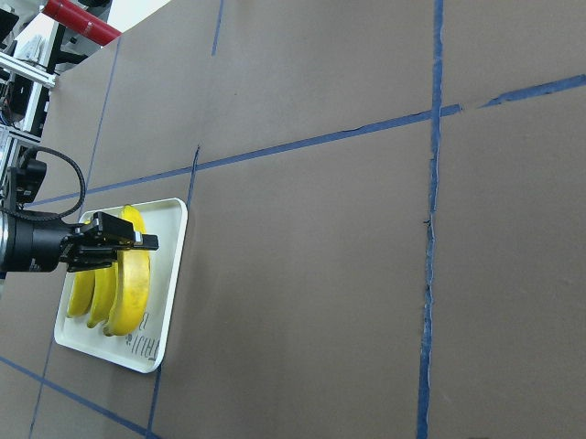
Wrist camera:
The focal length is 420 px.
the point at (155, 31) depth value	90.4 centimetres
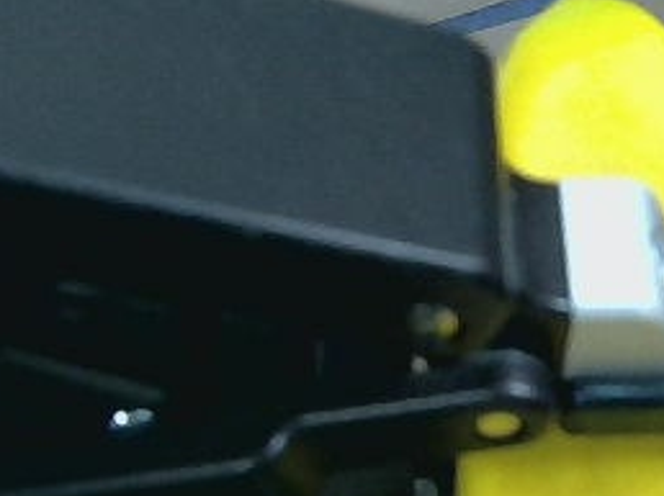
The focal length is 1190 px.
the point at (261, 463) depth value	12.1 centimetres
